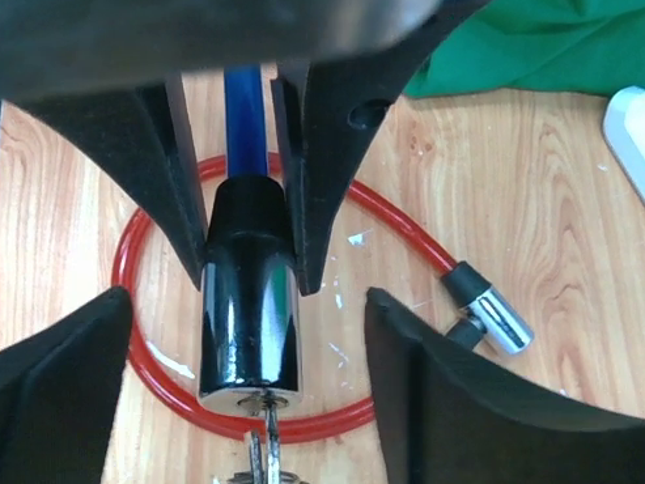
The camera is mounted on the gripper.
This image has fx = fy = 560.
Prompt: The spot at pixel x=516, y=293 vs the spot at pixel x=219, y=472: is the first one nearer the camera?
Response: No

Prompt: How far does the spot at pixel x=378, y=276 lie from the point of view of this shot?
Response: 0.357m

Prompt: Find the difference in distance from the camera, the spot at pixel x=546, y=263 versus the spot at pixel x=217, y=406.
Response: 0.252m

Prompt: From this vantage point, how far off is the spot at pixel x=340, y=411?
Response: 0.324m

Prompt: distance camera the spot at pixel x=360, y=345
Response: 0.343m

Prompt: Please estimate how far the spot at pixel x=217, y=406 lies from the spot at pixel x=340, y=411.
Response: 0.202m

